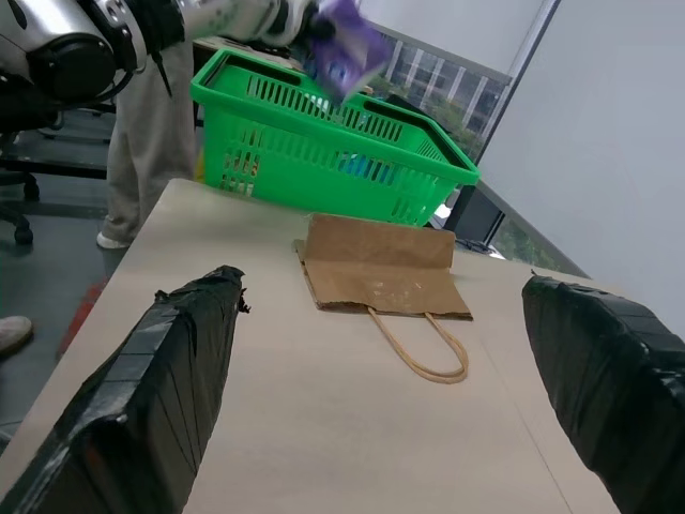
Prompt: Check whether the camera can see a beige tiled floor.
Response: No

Prompt: Could you tell me how far apart pixel [575, 375] and the purple box at [349, 48] really are? If something is missing from the image, reply 'n/a'.
Response: Around 42.6 cm.

